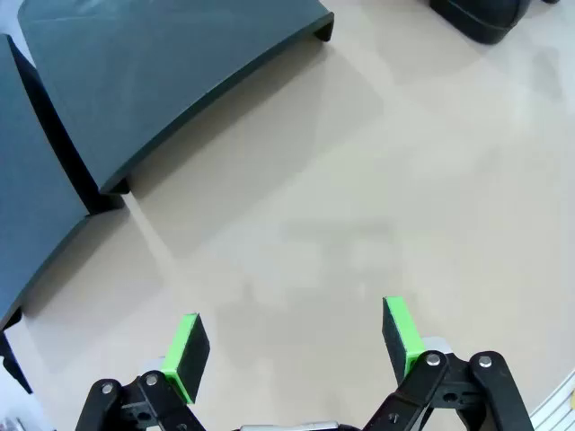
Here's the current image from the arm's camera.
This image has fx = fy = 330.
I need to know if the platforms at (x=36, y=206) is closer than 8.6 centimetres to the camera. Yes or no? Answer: No
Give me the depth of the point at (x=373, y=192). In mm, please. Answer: 243
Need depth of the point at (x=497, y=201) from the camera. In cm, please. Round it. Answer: 23
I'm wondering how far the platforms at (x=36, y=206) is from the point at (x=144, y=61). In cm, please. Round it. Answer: 15
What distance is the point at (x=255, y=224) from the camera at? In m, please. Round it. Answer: 0.26
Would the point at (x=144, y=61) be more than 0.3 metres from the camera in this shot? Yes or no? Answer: No
